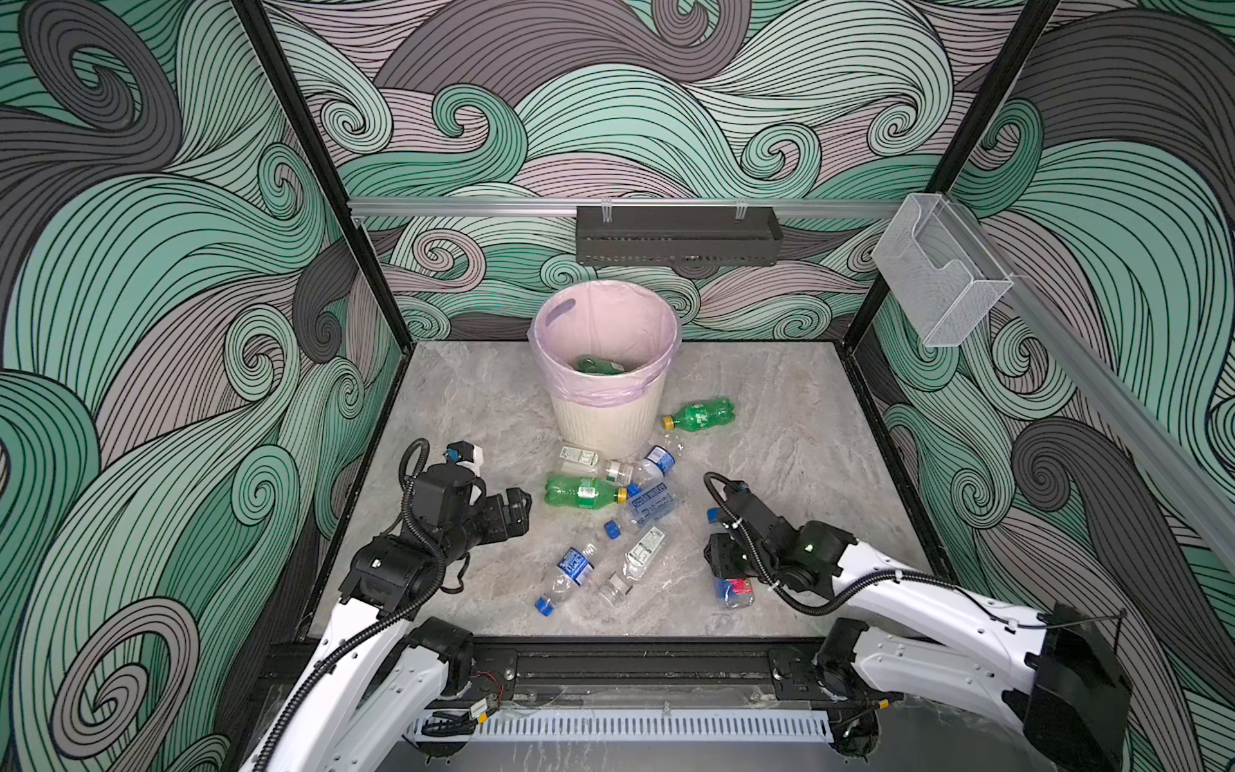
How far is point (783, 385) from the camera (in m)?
1.14
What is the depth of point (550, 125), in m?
0.87
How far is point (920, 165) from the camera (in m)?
0.92
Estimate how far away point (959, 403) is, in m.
0.90
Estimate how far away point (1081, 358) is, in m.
0.64
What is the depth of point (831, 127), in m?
0.87
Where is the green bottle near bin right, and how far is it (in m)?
(718, 412), 1.033 m
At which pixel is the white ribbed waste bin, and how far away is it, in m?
(620, 429), 0.915 m
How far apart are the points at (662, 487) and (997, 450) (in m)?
0.59
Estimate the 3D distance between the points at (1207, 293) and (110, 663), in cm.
131.7
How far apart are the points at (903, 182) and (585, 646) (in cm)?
107.3
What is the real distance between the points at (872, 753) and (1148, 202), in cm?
82.8
